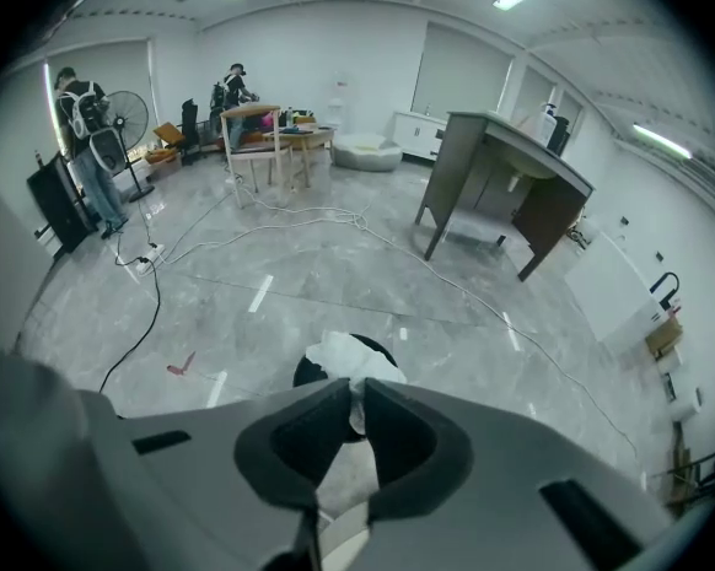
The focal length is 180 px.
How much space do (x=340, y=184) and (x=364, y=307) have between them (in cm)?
135.2

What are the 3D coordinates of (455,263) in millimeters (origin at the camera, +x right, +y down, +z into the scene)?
(566, -130, 998)

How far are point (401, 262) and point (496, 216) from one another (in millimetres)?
866

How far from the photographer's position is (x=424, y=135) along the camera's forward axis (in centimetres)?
227.7

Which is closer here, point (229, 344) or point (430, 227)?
point (229, 344)

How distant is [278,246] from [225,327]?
49.8 centimetres

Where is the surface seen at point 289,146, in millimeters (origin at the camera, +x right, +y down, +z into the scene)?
(-459, -941, 1043)

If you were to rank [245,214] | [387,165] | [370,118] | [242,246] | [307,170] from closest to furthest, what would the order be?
[242,246] < [245,214] < [307,170] < [387,165] < [370,118]

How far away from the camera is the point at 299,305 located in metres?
0.707

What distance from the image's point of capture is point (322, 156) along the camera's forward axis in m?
2.345

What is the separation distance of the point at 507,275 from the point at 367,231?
951mm

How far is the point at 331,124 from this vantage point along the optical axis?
2447mm

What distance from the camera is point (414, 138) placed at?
233.3 cm

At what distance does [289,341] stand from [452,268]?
35.34 inches

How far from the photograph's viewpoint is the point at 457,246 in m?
1.130

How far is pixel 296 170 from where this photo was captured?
5.986 feet

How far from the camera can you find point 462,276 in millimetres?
930

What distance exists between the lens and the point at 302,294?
0.745 meters

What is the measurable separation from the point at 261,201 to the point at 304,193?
0.351m

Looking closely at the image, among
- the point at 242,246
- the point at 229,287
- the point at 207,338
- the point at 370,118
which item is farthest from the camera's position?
the point at 370,118

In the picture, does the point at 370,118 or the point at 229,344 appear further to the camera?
the point at 370,118

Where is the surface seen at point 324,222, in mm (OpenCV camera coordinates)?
(-204, -394, 1120)

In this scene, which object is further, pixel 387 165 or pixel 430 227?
pixel 387 165
